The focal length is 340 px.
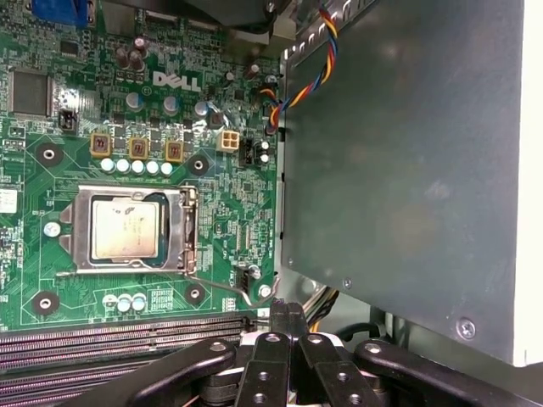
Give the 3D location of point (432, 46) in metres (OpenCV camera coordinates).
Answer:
(0.056, -0.056, 0.114)

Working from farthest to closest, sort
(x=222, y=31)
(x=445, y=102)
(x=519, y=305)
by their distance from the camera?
(x=222, y=31), (x=445, y=102), (x=519, y=305)

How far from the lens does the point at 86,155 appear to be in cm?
17.5

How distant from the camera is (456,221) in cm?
10.3

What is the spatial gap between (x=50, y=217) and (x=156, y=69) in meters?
0.097

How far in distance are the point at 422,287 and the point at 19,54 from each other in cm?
20.9

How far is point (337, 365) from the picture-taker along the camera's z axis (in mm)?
98

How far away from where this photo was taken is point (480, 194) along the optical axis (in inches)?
3.77

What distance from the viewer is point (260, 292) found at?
211 millimetres

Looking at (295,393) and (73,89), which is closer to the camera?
(295,393)

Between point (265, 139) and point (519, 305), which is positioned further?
point (265, 139)

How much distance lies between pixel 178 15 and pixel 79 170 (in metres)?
0.093

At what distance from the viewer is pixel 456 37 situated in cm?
10.5

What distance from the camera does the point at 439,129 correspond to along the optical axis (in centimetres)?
11.0

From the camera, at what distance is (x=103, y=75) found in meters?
0.177

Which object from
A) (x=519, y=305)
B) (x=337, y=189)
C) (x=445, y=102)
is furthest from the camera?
(x=337, y=189)

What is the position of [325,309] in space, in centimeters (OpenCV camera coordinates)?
(3.5, 6.2, 20.9)

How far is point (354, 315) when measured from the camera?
0.824ft

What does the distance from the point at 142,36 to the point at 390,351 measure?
0.637 feet

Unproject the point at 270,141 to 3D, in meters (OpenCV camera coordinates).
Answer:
(0.000, -0.043, 0.213)

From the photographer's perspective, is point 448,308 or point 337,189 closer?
point 448,308

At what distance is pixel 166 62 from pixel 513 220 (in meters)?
0.181

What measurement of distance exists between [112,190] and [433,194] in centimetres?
15.3
